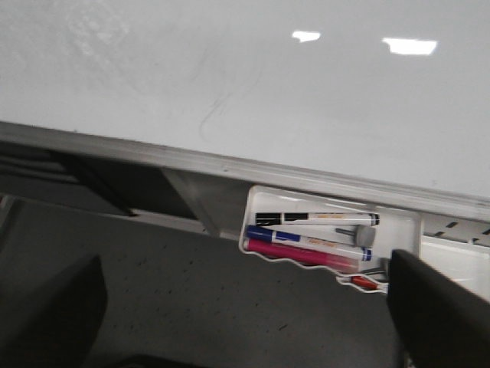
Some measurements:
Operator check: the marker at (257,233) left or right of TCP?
right
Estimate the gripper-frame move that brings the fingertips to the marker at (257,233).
right by 1.5 centimeters; down by 14.9 centimeters; forward by 29.4 centimeters
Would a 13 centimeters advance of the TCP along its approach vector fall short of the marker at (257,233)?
yes
